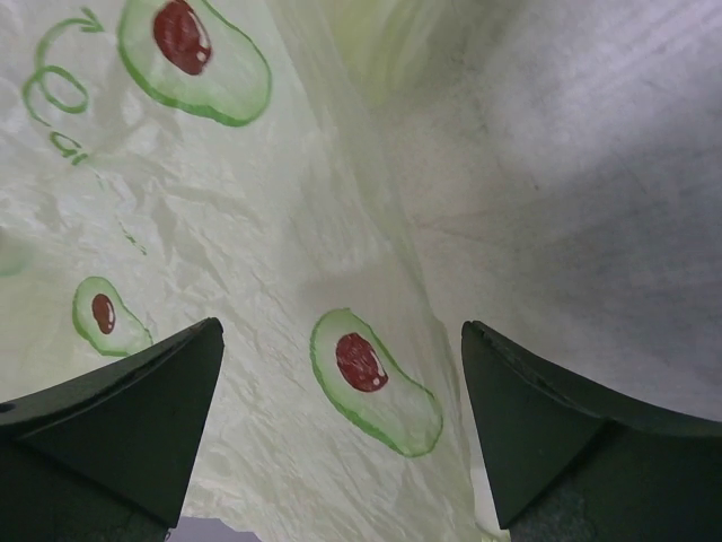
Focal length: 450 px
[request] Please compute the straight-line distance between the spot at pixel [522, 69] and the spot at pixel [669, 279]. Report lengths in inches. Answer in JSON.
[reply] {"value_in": 2.8}
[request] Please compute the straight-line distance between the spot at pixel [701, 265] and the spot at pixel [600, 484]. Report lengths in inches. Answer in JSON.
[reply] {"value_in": 3.2}
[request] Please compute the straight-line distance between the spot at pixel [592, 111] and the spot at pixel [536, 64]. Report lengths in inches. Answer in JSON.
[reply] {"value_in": 0.8}
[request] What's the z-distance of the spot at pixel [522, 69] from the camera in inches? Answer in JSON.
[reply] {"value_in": 5.0}
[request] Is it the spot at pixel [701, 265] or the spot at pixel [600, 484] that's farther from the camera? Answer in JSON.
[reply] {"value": "spot at pixel [701, 265]"}
